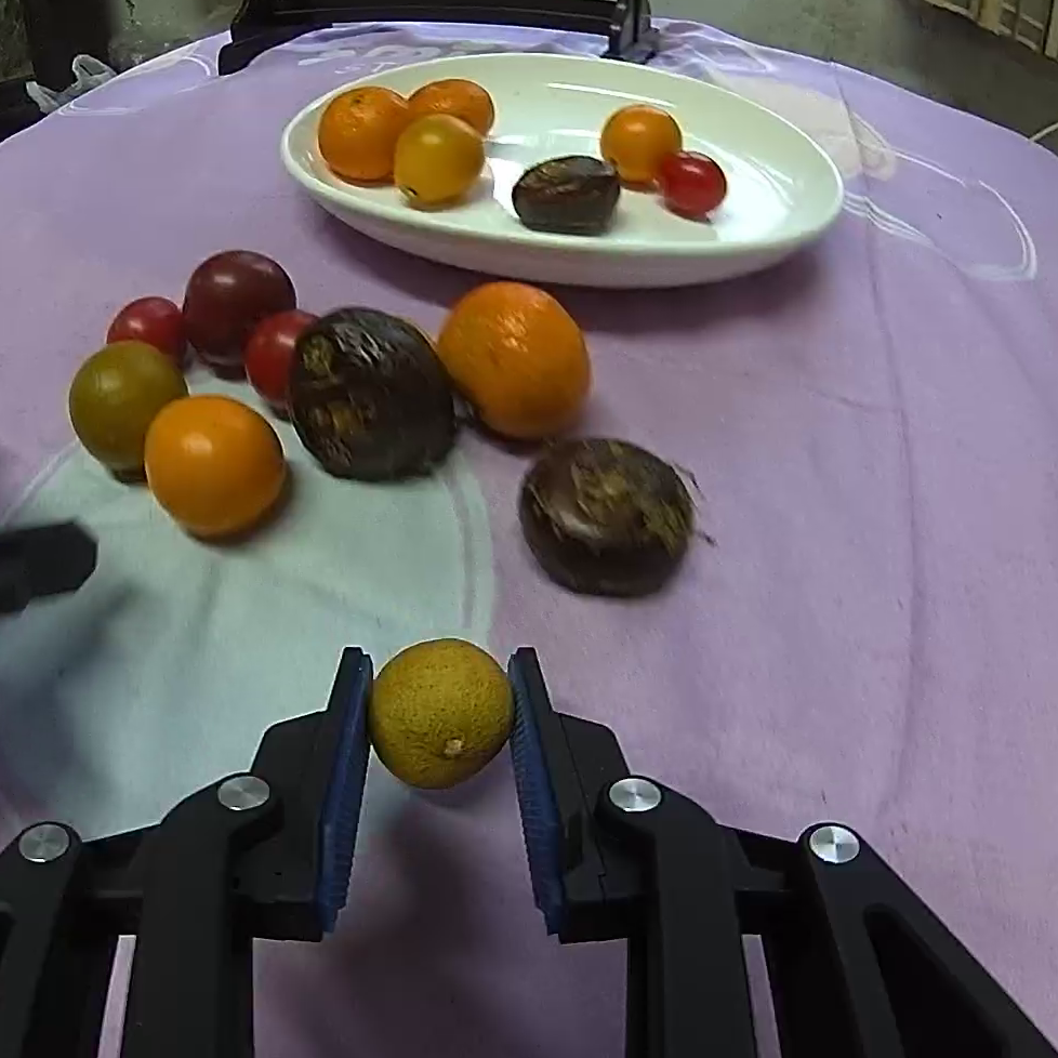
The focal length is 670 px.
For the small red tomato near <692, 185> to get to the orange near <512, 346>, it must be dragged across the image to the left.
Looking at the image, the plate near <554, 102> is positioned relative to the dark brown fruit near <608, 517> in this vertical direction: up.
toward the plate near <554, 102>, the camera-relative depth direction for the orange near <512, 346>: farther
